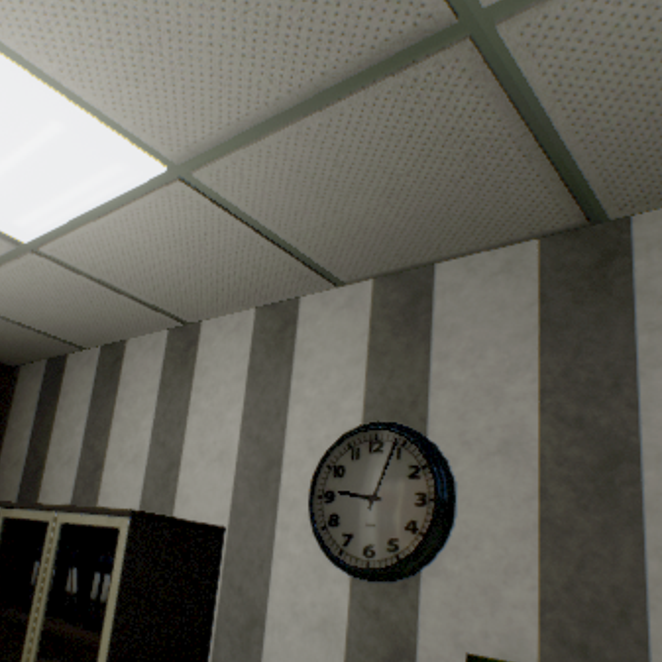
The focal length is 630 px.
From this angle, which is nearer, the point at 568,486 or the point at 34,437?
the point at 568,486

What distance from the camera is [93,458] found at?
11.5 feet

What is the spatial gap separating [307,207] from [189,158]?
0.45 metres

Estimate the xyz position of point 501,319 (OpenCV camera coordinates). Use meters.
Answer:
(0.58, -0.02, 2.38)

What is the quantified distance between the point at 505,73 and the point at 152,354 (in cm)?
245

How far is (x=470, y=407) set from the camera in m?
2.32

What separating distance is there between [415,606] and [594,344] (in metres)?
1.04

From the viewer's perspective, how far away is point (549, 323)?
2.28 meters

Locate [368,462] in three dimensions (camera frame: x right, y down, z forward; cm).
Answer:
(13, 51, 239)

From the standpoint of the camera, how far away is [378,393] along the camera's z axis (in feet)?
8.38

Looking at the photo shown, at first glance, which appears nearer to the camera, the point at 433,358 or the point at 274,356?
the point at 433,358

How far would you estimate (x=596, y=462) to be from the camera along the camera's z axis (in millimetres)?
2029

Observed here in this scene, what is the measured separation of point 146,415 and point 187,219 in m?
1.42

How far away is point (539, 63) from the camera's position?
1660mm

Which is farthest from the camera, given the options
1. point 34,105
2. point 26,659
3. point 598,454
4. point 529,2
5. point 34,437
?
point 34,437

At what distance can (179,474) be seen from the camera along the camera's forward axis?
9.99ft

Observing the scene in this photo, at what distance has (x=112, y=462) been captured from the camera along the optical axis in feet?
11.1

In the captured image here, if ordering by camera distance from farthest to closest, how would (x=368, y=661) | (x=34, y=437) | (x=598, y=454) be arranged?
(x=34, y=437)
(x=368, y=661)
(x=598, y=454)

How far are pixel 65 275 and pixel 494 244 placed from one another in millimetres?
1899

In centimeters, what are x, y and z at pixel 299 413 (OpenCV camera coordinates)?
(-15, 37, 275)

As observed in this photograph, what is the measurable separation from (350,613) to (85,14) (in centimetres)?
207

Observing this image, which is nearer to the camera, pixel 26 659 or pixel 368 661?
pixel 368 661

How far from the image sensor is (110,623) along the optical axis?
2165mm
